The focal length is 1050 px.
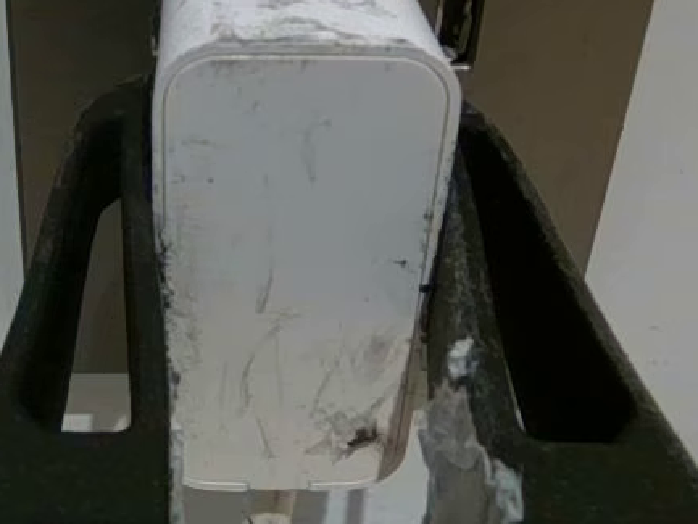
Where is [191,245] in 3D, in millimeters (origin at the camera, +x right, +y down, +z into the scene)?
(-16, -2, 106)

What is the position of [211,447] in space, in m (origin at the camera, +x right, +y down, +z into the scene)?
(-0.016, 0.021, 0.122)

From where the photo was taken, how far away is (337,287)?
0.112 m

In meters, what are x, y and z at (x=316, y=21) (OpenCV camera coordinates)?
(-0.003, -0.023, 0.101)

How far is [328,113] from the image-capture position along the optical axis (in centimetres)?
10.0

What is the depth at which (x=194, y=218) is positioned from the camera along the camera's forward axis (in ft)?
0.343

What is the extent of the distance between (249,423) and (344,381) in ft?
0.039

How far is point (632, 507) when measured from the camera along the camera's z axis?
79 mm

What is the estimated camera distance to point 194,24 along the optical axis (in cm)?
10.0

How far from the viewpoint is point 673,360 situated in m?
0.192

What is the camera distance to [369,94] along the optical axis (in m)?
0.100

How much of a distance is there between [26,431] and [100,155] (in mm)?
38

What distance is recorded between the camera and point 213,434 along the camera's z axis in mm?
121

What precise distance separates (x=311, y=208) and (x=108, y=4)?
48 millimetres

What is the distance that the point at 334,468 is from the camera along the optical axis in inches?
4.95
